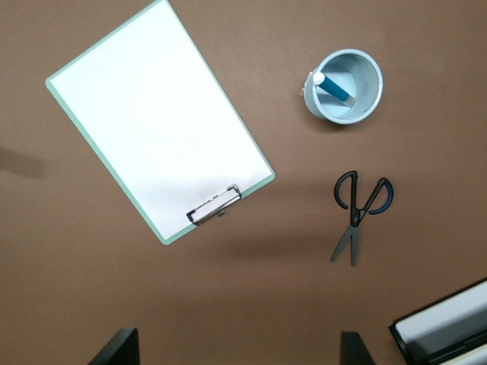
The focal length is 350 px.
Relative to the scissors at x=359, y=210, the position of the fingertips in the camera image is lower.
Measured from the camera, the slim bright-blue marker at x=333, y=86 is 44.6 cm away.
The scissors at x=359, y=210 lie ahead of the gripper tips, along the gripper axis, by 40.8 cm.
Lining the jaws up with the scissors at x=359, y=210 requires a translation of 17.0 cm right and 1.9 cm up.
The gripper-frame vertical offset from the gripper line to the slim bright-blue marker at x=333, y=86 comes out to 19.2 cm up.
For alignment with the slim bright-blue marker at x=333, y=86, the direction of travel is right.
